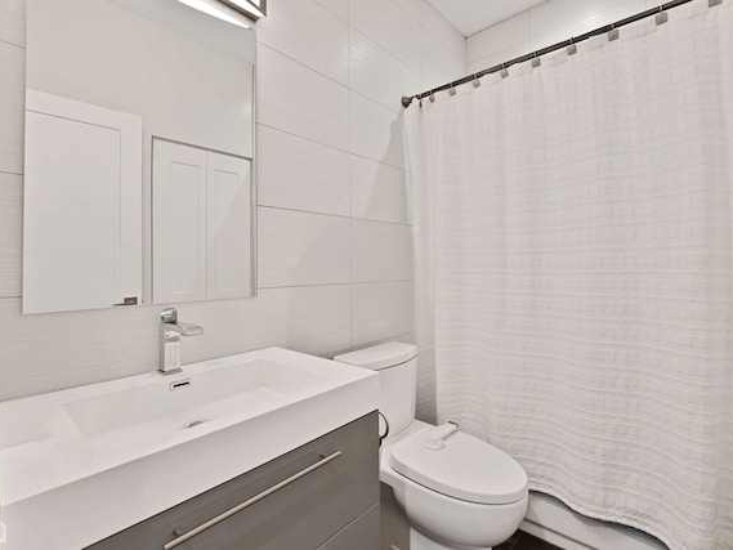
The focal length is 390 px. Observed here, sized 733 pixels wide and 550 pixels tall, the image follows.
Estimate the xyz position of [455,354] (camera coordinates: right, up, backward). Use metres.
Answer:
(0.40, -0.36, -1.72)

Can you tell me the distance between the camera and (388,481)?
1.32 metres

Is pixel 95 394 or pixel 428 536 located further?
pixel 428 536

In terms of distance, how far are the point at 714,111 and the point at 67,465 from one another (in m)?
1.75

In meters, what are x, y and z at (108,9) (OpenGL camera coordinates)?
(-0.66, 0.68, -1.01)

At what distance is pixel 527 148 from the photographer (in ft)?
4.98

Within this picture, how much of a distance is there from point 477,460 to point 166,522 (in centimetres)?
104

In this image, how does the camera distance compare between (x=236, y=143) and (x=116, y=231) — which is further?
(x=236, y=143)

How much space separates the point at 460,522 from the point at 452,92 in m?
1.67

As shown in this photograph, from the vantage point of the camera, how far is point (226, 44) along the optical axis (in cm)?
124

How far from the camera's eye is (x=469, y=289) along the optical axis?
1677 mm

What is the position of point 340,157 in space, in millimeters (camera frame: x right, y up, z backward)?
(-105, 486, -1604)

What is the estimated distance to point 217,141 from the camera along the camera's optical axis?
48.0 inches

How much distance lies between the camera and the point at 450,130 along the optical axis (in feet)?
5.69

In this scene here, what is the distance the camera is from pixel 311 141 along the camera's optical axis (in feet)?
4.86

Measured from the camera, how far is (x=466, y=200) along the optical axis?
1683 mm

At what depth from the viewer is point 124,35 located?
40.8 inches

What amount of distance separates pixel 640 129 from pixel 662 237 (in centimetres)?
37

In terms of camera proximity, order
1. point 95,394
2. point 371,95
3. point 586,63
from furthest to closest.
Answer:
1. point 371,95
2. point 586,63
3. point 95,394

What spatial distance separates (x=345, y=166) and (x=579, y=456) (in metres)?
1.43

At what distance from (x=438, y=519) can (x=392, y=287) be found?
976 mm

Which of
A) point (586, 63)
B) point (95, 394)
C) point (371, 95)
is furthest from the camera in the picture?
point (371, 95)
